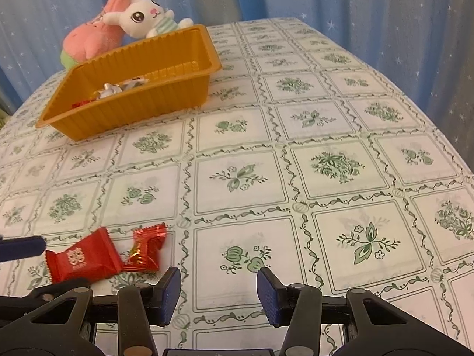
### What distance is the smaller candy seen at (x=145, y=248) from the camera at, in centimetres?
It's 20.7 cm away.

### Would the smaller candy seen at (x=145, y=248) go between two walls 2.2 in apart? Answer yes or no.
yes

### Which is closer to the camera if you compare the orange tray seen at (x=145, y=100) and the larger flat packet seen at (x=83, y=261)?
The larger flat packet is closer to the camera.

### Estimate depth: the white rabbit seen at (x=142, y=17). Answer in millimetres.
The depth is 471 mm.

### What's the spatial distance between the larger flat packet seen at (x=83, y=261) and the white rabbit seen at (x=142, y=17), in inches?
I'd say 20.7 in.

